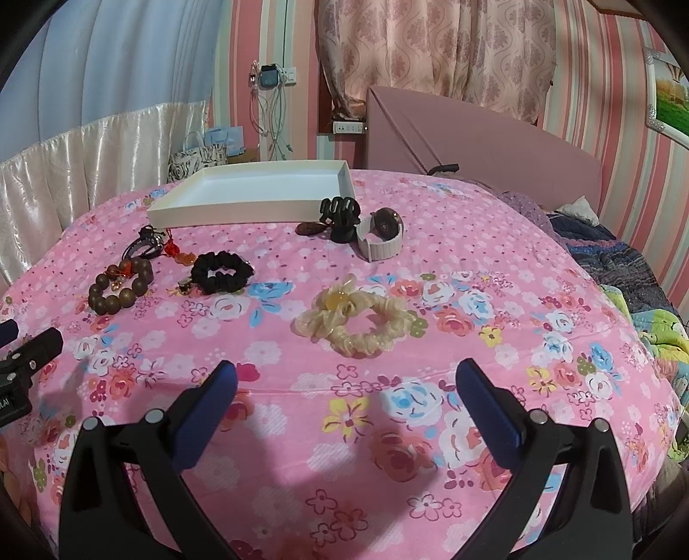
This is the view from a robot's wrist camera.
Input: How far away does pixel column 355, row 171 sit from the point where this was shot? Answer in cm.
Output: 56.8 cm
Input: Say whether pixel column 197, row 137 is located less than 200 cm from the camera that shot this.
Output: yes
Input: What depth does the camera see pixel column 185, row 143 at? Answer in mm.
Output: 892 mm
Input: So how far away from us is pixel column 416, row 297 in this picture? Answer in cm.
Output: 23.9 cm
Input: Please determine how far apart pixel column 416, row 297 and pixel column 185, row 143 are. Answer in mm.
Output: 1185 mm
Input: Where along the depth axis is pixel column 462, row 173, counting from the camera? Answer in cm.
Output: 120.4 cm
